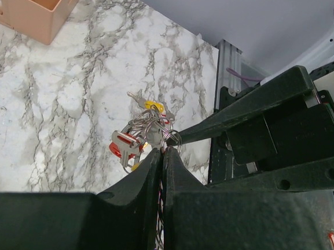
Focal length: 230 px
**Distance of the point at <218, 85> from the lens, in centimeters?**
about 66.4 centimeters

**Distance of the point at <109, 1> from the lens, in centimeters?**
about 59.2 centimeters

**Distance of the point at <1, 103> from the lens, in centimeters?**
about 37.7 centimeters

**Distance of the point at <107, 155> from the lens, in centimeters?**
about 42.8 centimeters

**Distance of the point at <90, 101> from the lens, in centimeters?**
about 45.5 centimeters

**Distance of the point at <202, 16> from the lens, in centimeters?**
about 71.0 centimeters

